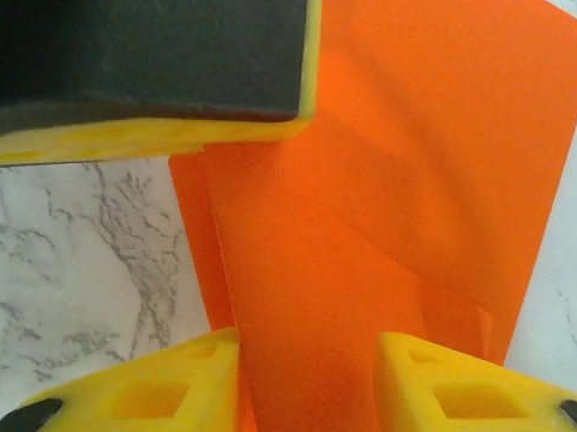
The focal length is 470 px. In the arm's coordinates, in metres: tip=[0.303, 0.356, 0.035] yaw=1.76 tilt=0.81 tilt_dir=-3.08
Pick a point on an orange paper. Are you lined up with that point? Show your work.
Orange paper: at (396, 219)
Where the gripper would land if it went straight down: (306, 354)
Offset right in the picture ≈ 0.024 m
Offset up in the picture ≈ 0.034 m
Picture right, in the arm's axes = (cos(yaw), sin(yaw)) = (cos(1.76), sin(1.76)) = (-0.188, 0.982)
Picture up, in the arm's axes = (-sin(yaw), cos(yaw)) = (-0.982, -0.188)
Move = offset right × picture right + offset up × picture up = 0.024 × (-0.188, 0.982) + 0.034 × (-0.982, -0.188) = (-0.038, 0.017) m
Target = tip + move = (0.303, 0.356) + (-0.038, 0.017) = (0.265, 0.373) m
Length of the move = √((-0.038)² + 0.017²) = 0.042 m
Lined up (within 0.02 m)? 0.042 ≥ 0.02, so no
